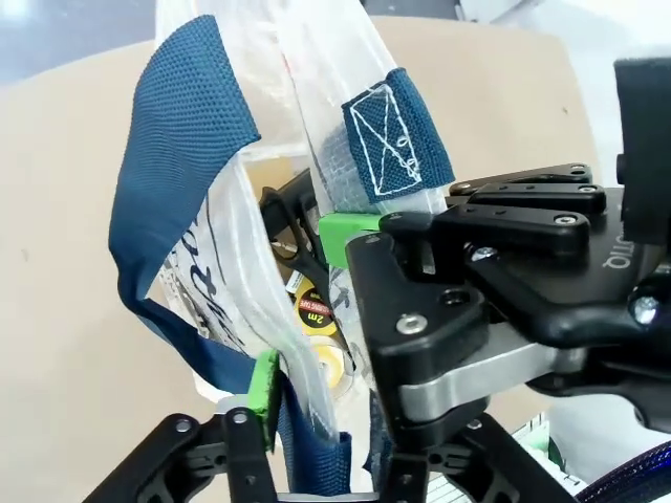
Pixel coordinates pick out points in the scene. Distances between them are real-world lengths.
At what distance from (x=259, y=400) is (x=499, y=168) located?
1.447ft

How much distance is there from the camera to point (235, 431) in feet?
0.300

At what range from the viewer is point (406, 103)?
0.372 ft

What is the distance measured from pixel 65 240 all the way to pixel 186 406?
0.678 feet

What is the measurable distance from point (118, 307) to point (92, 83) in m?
0.235

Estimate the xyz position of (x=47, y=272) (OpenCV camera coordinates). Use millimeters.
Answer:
(-288, 16, 304)

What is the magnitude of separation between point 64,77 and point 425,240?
0.412m

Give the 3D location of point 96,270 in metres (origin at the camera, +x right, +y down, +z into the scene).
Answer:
(-0.232, 0.014, 0.320)

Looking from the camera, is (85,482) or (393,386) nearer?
(393,386)

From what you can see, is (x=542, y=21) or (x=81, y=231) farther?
(x=542, y=21)

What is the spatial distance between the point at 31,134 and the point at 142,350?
0.847 ft

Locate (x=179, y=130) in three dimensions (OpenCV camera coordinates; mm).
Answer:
(-45, -36, 99)

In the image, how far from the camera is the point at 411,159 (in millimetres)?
117

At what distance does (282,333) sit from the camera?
0.123 meters

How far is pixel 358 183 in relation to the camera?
139 mm

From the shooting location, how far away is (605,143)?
780mm

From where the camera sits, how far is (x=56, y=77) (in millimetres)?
295

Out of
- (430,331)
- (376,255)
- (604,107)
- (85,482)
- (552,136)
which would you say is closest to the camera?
(430,331)

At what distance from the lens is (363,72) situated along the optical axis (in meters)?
0.121

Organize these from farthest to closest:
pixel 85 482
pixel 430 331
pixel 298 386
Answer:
1. pixel 85 482
2. pixel 298 386
3. pixel 430 331

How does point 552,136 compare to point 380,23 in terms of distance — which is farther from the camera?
point 552,136

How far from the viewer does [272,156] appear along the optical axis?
357 mm

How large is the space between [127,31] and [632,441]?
2.405 meters
